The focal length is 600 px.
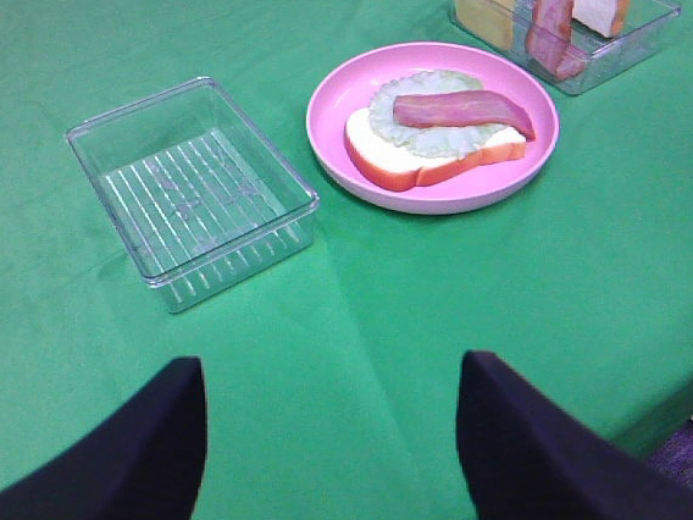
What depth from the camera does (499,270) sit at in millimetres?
447

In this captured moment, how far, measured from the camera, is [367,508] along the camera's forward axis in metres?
0.346

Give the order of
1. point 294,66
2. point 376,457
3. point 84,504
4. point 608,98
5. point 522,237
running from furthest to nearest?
point 294,66, point 608,98, point 522,237, point 376,457, point 84,504

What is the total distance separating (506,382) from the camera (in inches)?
4.10

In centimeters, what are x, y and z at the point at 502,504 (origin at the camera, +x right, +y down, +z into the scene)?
(2.5, 3.9, 10.0)

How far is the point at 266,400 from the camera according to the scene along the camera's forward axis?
386 mm

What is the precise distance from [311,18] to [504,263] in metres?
0.386

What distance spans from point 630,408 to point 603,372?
0.025 meters

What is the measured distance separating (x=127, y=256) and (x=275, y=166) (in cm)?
13.4

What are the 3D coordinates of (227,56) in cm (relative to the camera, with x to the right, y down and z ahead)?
(-12.6, -21.6, 63.1)

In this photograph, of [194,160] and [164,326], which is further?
[194,160]

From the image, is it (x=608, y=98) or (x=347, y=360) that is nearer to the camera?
(x=347, y=360)

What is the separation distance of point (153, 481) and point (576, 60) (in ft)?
1.816

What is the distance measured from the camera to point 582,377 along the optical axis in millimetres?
393

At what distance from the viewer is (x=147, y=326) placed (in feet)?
1.388

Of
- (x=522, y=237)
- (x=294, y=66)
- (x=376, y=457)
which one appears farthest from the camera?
(x=294, y=66)

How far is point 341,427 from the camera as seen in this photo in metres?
0.375

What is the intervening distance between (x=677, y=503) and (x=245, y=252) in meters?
0.374

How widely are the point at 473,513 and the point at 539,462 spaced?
11.35 inches

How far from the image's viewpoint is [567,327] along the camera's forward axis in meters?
0.416

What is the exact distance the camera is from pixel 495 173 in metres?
0.504

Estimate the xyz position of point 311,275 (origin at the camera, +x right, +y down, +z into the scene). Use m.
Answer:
(-0.026, 0.011, 0.448)

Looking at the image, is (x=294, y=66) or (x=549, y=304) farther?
(x=294, y=66)
